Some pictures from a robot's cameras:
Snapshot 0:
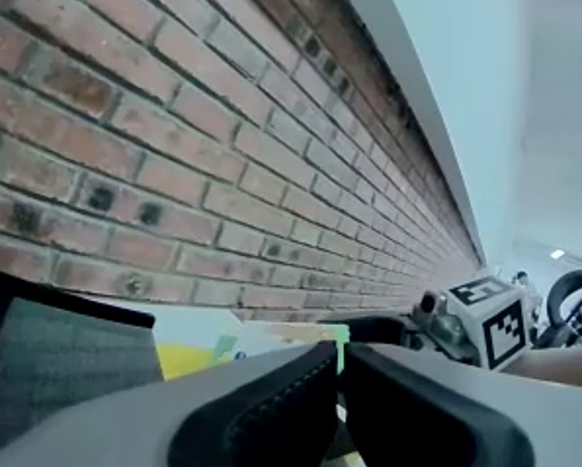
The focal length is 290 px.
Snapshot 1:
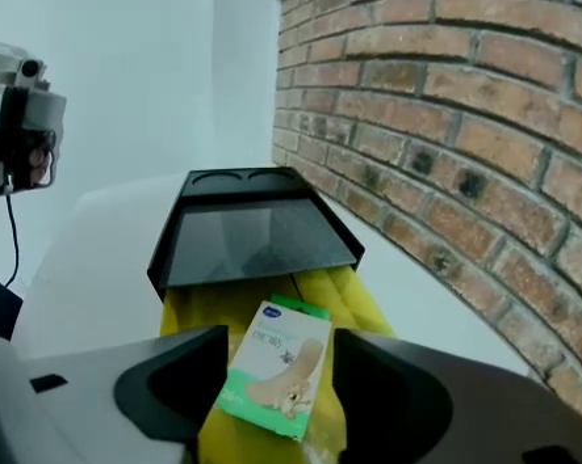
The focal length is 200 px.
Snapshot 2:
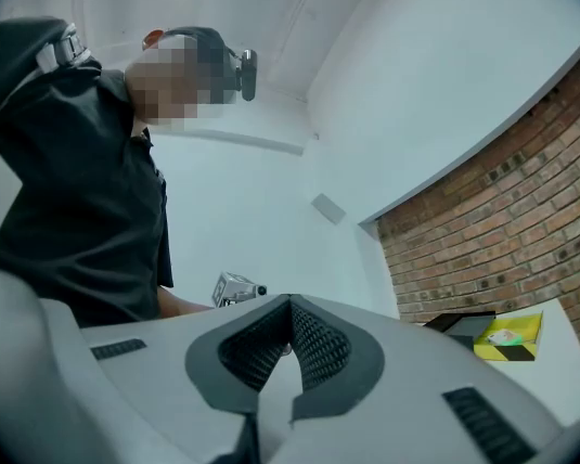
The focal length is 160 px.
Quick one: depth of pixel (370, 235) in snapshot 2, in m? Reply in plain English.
Depth: 1.008 m.
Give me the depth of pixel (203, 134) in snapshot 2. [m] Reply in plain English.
That's 1.072 m.
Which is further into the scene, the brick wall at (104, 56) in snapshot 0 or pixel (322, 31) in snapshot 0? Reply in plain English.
Pixel (322, 31) in snapshot 0.
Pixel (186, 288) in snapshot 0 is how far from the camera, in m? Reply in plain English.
Roughly 0.532 m from the viewpoint.
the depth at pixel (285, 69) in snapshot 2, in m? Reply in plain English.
The camera is 1.376 m from pixel (285, 69) in snapshot 2.
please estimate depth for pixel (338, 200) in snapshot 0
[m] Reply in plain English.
Depth: 0.764 m.
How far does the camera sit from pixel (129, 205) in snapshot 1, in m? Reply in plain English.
It's 0.398 m away.
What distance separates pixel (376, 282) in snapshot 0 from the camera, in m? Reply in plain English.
That's 1.143 m.
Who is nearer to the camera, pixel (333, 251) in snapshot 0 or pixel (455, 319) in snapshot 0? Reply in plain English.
Pixel (455, 319) in snapshot 0 is the nearer one.
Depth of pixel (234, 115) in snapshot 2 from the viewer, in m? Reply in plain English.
1.213 m, roughly.
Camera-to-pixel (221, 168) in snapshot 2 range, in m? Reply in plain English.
It's roughly 1.024 m from the lens.
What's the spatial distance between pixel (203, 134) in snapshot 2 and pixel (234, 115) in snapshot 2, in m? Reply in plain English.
About 0.363 m.
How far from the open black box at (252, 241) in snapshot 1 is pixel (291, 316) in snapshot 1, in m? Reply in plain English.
Looks like 0.089 m.
